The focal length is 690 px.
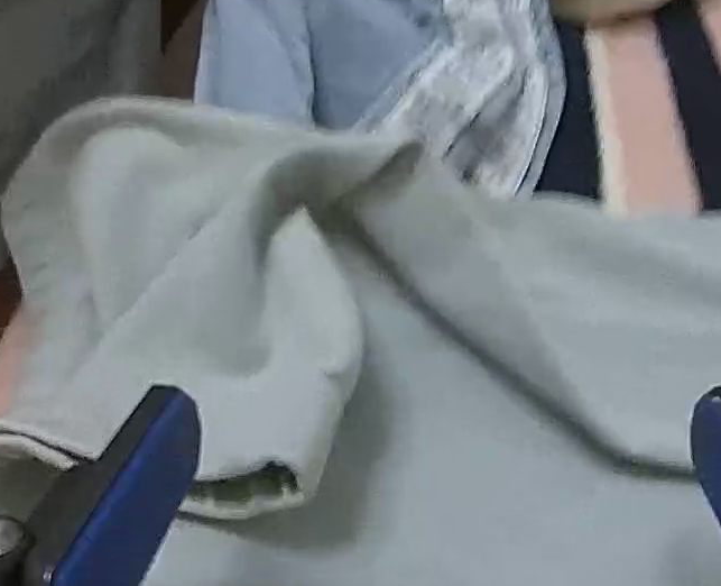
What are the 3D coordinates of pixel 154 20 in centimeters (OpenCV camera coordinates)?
(-9.7, -12.1, 28.7)

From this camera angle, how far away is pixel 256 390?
0.17 meters

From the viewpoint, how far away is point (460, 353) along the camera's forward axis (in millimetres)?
196

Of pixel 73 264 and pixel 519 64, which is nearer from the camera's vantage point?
pixel 73 264

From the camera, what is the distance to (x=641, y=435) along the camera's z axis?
17.2 cm

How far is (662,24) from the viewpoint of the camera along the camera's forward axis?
1.052 ft

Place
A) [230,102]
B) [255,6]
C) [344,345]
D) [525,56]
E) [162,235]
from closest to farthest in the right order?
[344,345] → [162,235] → [230,102] → [255,6] → [525,56]

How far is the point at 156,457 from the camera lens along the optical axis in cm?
9.9

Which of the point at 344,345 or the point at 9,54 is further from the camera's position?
the point at 9,54

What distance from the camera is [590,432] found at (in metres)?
0.18

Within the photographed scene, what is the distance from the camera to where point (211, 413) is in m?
0.17

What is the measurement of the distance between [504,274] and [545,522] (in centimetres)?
7.0

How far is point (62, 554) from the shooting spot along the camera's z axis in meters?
0.07

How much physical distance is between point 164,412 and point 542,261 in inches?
6.06

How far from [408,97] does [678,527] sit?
0.16 m

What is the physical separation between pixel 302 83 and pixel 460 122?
0.06m

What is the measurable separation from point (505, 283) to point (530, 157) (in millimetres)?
80

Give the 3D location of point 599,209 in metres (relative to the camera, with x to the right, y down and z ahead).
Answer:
(0.087, -0.030, 0.240)

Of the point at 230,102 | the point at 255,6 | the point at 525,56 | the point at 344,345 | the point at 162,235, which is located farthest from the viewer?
the point at 525,56

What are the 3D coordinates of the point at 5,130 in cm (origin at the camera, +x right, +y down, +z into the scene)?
(-14.5, -6.0, 24.4)

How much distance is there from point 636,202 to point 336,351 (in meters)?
0.14

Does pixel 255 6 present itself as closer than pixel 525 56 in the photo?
Yes

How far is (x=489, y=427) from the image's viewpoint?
0.18 metres
